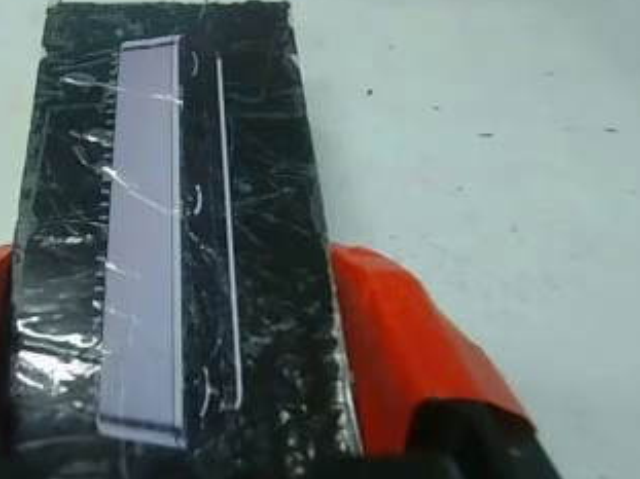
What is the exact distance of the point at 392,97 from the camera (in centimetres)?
18.9

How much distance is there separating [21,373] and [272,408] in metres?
0.042

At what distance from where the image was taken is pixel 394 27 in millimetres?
209

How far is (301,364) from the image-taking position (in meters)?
0.105

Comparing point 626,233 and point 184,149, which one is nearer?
point 184,149

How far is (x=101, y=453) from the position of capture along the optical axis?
0.088 metres

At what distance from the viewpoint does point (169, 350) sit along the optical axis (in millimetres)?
101

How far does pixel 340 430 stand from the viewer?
9.9cm

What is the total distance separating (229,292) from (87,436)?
0.117ft

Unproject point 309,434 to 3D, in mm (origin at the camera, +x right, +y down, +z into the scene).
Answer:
(-1, 31, 97)

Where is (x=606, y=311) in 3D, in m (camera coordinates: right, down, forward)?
(0.064, 0.017, 0.160)

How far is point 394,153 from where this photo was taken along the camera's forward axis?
6.95 inches

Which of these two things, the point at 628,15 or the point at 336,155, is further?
the point at 628,15

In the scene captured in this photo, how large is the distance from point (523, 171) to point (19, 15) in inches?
5.88

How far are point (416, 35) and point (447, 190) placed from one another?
6.1 centimetres

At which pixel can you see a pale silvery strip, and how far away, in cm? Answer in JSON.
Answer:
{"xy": [149, 239], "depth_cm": 11.4}

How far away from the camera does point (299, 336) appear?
10.8cm

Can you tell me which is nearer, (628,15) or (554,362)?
(554,362)
